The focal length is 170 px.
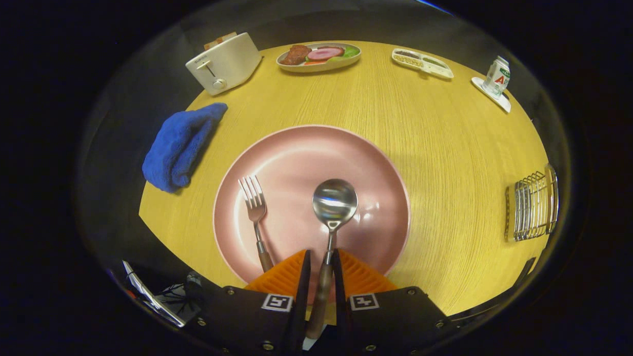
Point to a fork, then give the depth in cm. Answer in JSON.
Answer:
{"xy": [255, 208], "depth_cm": 17.2}

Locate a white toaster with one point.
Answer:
(223, 62)

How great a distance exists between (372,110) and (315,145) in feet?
0.375

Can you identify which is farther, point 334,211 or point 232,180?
point 232,180

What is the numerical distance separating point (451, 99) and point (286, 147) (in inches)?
12.92

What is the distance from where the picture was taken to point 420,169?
16.8 cm

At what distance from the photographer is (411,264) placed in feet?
0.411

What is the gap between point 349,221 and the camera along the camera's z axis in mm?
153

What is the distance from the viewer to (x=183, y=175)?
0.204 metres

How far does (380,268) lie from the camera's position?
121 mm

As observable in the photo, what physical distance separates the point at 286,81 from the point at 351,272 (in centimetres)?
37.3

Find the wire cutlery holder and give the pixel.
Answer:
[531, 205]

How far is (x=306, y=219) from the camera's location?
0.162 metres

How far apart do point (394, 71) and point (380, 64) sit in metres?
0.042

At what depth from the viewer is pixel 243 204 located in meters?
0.177

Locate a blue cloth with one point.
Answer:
[180,145]

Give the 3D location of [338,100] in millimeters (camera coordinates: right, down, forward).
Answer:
(33, -141, 239)

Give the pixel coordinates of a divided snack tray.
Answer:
(422, 63)

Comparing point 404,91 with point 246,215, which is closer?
point 246,215

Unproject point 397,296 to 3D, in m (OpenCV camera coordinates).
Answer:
(0.040, 0.068, 0.056)

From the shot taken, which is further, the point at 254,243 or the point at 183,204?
the point at 183,204

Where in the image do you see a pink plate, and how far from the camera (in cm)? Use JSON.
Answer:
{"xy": [351, 149], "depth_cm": 17.4}

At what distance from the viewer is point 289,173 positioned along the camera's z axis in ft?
0.608
